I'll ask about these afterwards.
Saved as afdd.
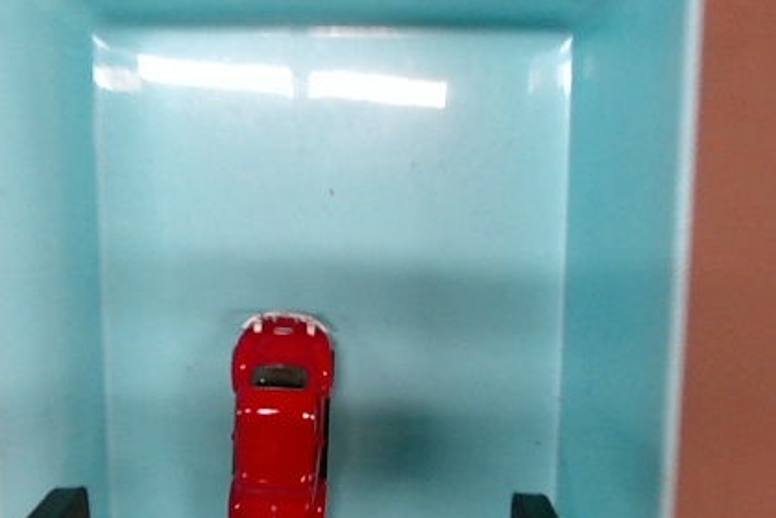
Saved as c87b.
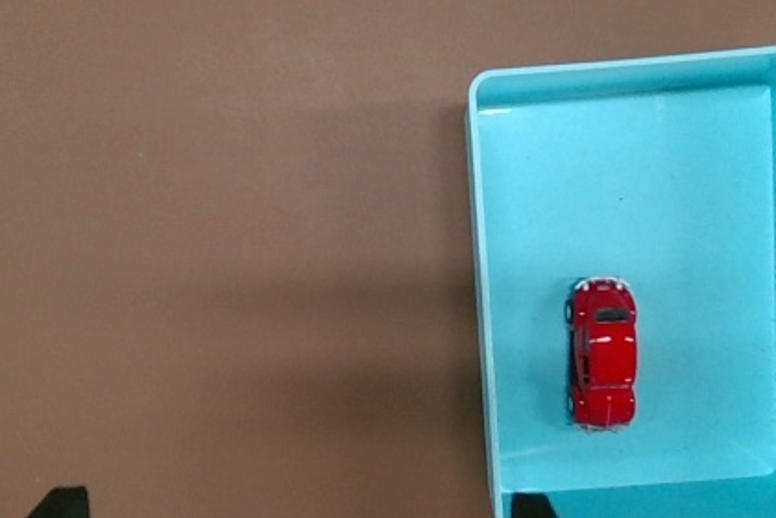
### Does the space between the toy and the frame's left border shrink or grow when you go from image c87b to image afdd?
shrink

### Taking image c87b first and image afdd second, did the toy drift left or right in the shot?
left

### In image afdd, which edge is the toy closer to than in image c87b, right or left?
left

